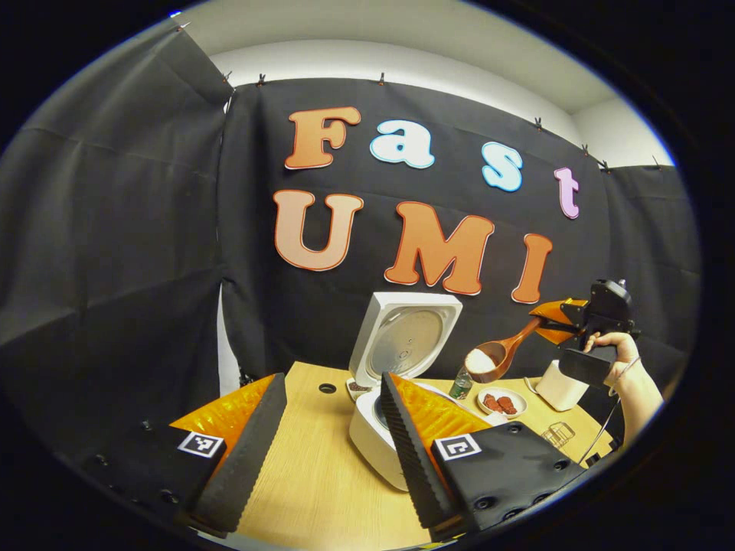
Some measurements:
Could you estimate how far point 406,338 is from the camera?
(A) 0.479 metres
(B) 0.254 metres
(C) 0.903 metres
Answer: (A) 0.479 metres
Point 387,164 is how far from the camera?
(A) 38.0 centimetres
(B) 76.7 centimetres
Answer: (B) 76.7 centimetres
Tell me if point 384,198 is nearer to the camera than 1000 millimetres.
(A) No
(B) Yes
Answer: (B) Yes
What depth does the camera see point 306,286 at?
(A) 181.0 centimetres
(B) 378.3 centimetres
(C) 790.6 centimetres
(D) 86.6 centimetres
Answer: (D) 86.6 centimetres
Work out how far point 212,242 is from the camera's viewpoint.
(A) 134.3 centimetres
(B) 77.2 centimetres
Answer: (B) 77.2 centimetres
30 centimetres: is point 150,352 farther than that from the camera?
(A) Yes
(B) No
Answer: (A) Yes
